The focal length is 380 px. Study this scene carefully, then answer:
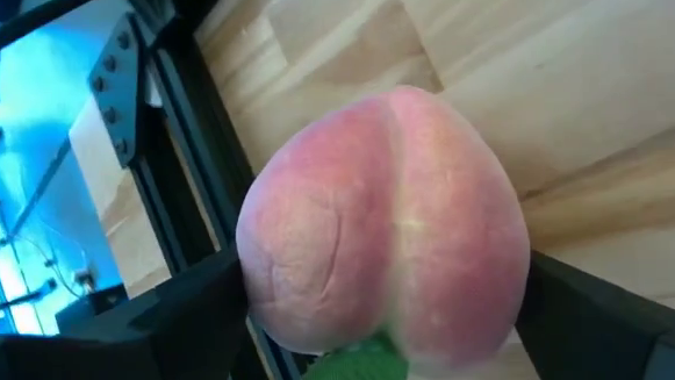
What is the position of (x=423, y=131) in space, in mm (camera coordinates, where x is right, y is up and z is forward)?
(19, 13, 84)

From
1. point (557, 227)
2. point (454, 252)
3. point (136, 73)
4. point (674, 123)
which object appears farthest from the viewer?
point (136, 73)

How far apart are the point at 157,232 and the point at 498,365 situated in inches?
8.35

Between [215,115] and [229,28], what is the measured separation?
4.7 cm

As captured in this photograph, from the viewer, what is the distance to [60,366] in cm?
4.3

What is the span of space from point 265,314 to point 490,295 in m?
0.049

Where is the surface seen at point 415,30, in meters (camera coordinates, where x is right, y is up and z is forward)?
(0.030, 0.061, 0.143)

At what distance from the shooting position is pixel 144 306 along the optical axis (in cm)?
6.7

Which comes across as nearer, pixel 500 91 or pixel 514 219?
pixel 514 219

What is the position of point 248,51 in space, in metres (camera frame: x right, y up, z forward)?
(-0.047, 0.072, 0.198)

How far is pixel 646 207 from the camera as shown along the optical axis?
109 millimetres

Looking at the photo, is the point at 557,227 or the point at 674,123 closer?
the point at 674,123

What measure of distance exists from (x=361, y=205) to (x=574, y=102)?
0.084m

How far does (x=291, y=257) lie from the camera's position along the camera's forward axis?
0.079 metres

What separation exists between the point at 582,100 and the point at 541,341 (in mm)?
75

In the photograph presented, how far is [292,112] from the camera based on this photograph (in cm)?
18.7

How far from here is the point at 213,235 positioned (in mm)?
227

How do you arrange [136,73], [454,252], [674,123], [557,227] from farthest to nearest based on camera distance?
[136,73]
[557,227]
[674,123]
[454,252]

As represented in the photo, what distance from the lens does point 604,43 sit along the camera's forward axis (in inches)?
4.28

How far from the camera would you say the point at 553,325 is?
0.266 feet

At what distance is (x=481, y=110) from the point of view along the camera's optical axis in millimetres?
133

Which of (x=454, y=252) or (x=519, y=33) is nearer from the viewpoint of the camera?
(x=454, y=252)
